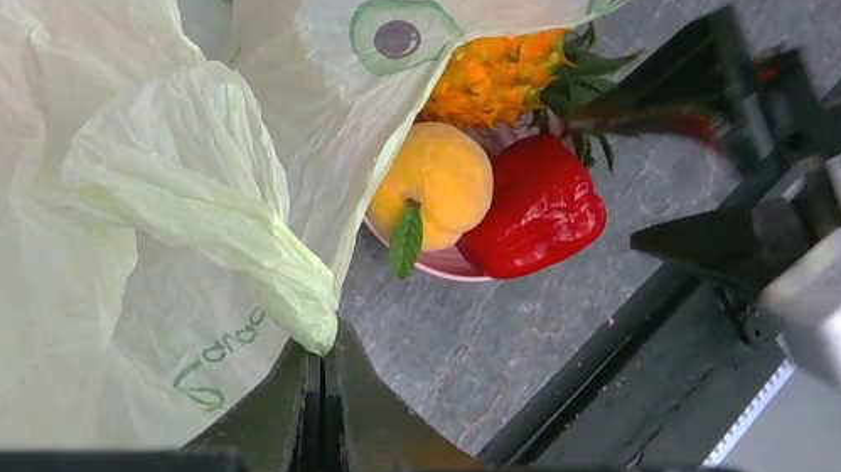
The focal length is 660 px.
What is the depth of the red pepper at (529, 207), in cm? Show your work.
Physical span ≈ 9.0 cm
Opposite edges: (462, 253), (585, 171)
Span in the image = sqrt((585 - 462)^2 + (253 - 171)^2) = 148 px
Depth = focal length * physical span / span in the image = 660 * 9.0 / 148 = 40.1 cm
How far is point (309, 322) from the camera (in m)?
0.12
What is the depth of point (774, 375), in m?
0.57
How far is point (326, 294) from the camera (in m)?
0.12
